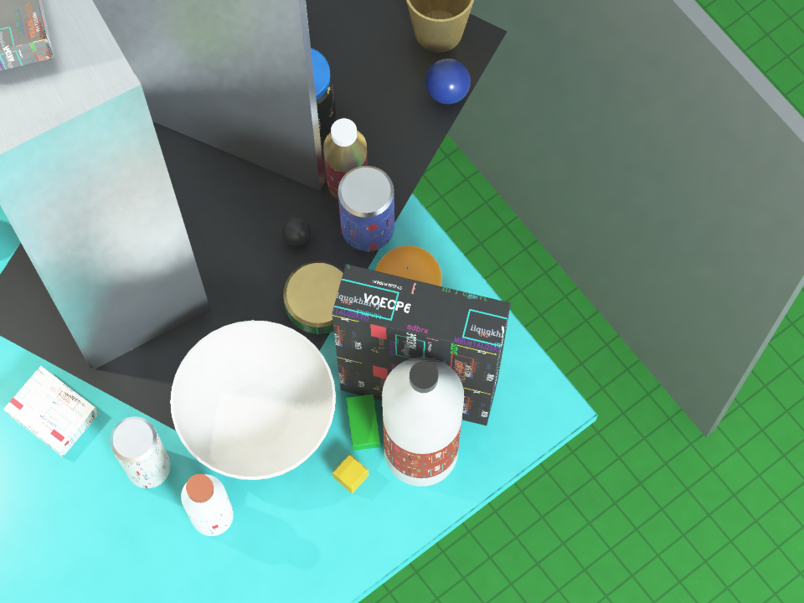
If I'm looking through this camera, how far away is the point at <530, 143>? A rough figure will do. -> 2.9 metres
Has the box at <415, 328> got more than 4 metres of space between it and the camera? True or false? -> False
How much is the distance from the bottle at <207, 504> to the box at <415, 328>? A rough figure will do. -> 0.3 metres
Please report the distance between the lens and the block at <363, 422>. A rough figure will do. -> 2.2 metres
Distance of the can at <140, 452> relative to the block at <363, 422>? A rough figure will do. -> 0.3 metres
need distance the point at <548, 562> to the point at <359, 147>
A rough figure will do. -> 1.1 metres
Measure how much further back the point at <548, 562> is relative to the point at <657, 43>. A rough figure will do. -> 0.7 metres
